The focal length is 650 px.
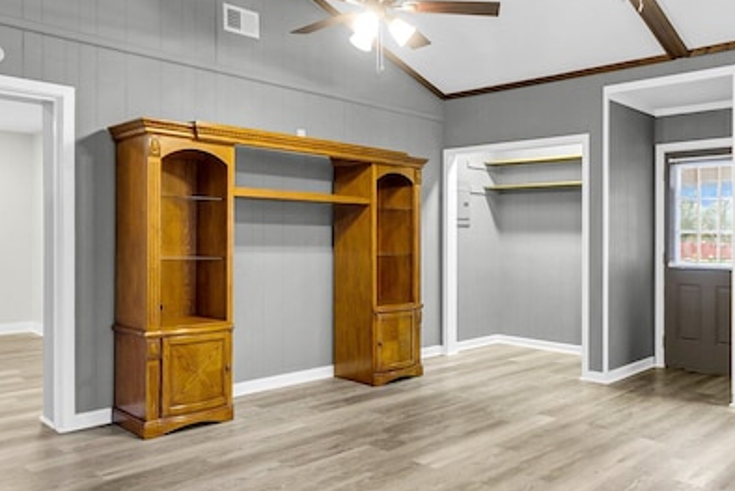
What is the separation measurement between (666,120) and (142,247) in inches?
190

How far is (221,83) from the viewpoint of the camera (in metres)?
5.08

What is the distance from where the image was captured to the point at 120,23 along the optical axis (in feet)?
14.9

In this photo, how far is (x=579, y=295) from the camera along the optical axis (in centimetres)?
672

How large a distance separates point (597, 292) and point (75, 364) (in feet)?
13.4

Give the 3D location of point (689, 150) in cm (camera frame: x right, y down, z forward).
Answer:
(307, -91, 591)

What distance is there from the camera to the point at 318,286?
5.75 metres

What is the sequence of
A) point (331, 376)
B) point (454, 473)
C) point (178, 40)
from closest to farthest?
point (454, 473), point (178, 40), point (331, 376)

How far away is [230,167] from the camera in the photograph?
181 inches

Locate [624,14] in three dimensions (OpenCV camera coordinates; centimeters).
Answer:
(193, -174, 469)

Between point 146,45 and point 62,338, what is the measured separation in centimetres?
205

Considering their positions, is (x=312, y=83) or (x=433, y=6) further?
(x=312, y=83)

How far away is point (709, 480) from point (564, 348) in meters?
3.54

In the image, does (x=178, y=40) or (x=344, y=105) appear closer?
(x=178, y=40)

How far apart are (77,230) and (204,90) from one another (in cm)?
138

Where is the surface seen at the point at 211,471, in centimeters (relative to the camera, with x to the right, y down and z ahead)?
(-83, 122, 364)

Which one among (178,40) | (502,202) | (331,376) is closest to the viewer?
(178,40)

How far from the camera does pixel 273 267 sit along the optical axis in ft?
17.9

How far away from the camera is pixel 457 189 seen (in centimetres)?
704

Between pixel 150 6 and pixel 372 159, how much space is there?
198 centimetres

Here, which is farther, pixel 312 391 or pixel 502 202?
pixel 502 202

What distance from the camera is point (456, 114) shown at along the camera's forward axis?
6.64 metres

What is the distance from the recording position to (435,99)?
22.0ft
